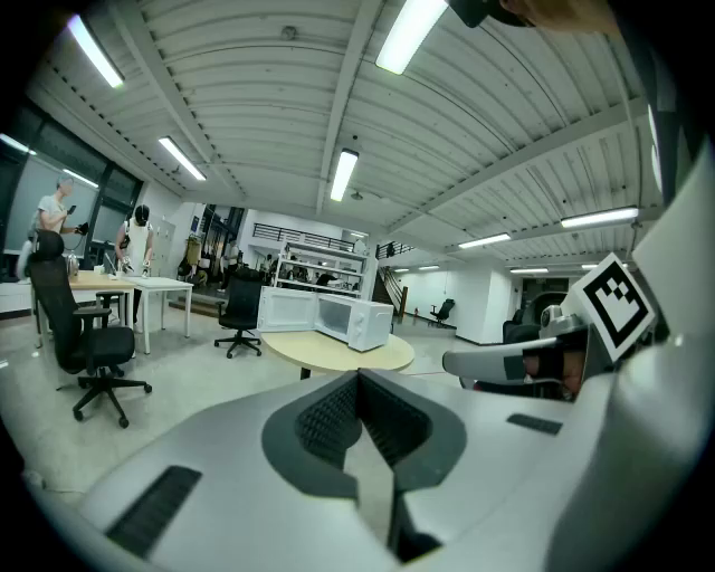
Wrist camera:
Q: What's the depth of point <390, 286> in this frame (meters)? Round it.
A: 5.8
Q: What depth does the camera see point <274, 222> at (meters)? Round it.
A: 4.7
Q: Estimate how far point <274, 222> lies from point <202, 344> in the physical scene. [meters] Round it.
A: 4.0
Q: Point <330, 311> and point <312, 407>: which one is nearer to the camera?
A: point <312, 407>
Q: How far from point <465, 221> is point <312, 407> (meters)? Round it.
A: 4.2
